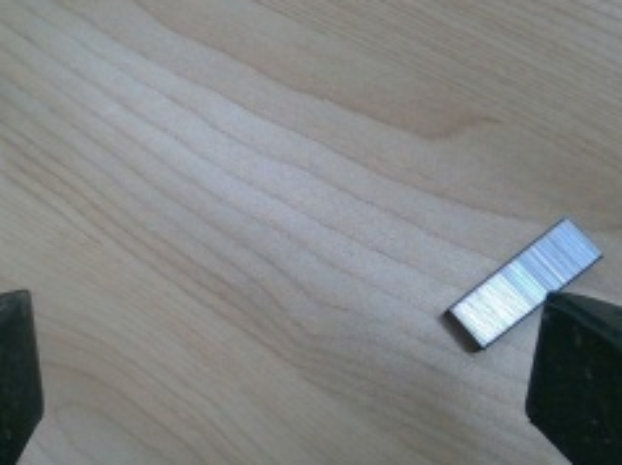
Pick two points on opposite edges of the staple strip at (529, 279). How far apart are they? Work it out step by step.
Real size ≈ 3.6 cm
Opposite edges: (465, 330), (584, 236)
Size in pixels = √((584 − 465)² + (330 − 236)²) = 152 px
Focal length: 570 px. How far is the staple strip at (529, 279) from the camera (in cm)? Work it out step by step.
Distance = focal length × real size ÷ size in pixels = 570 × 3.6 ÷ 152 = 13.5 cm
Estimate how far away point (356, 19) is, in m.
0.163
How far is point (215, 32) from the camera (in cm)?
17.0
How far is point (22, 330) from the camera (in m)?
0.089
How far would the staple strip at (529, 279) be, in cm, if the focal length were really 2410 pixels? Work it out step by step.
Distance = focal length × real size ÷ size in pixels = 2410 × 3.6 ÷ 152 = 57.1 cm
